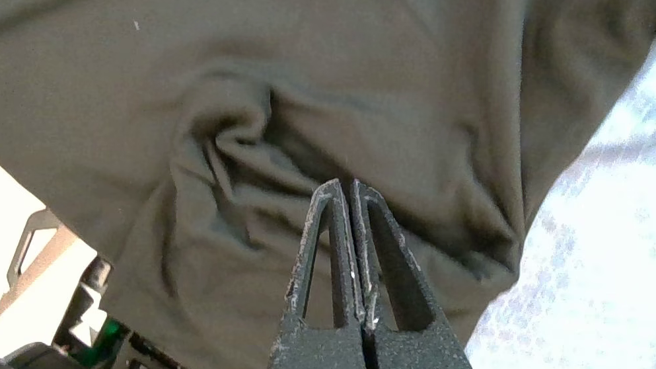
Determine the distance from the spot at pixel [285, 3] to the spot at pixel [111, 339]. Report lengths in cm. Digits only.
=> 71.8
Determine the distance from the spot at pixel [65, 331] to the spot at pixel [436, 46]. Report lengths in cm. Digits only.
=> 77.4
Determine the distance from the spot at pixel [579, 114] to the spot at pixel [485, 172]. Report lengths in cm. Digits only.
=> 4.1
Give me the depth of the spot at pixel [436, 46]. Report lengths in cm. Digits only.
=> 18.0
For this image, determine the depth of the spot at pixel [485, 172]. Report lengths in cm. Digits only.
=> 18.3
